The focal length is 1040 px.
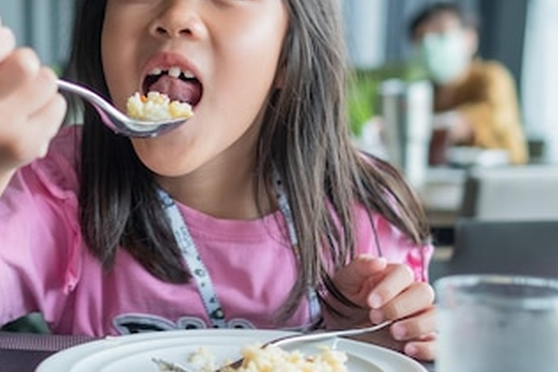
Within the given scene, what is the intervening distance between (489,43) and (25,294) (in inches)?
164

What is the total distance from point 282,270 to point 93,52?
346mm

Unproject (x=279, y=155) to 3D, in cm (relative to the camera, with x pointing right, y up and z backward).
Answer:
(0, 4, -121)

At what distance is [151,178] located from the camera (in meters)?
1.18

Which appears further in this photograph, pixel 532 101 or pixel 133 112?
pixel 532 101

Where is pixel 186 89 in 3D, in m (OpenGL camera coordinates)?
(-0.09, 0.10, -1.07)

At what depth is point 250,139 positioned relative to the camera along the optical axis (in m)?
1.22

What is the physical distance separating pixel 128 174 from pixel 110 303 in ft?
0.48

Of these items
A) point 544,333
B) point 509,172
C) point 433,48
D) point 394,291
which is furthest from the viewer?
point 433,48

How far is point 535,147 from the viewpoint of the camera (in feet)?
11.8

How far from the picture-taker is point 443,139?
3438mm

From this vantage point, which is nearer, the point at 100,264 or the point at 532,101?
the point at 100,264

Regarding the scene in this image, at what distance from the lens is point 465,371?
542 millimetres

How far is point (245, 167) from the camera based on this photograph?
1.22m

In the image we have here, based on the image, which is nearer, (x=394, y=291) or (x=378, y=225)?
(x=394, y=291)

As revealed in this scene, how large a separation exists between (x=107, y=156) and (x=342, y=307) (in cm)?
32

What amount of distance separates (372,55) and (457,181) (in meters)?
2.65

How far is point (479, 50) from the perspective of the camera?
195 inches

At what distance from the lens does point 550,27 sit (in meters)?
5.05

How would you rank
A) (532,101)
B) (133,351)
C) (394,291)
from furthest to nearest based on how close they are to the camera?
(532,101) → (394,291) → (133,351)

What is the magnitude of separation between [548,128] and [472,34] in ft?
2.71

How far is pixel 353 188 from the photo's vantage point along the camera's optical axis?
1.22 m

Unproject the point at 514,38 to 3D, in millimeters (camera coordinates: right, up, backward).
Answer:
(1091, 689, -4919)
